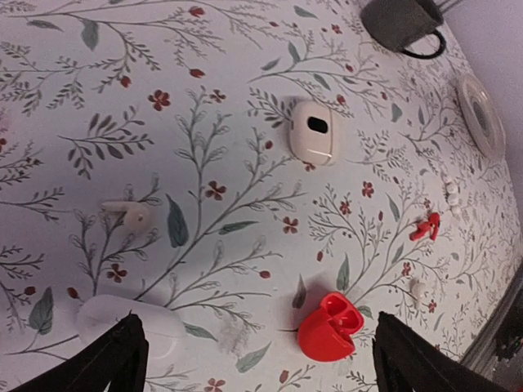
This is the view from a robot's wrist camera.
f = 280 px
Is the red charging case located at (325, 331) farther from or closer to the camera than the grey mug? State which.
closer
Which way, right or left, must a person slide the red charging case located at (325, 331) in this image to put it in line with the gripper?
left
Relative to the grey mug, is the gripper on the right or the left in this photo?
left
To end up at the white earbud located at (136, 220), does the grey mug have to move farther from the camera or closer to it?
closer
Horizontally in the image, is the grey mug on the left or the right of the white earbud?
right
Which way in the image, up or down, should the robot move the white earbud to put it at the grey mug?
up
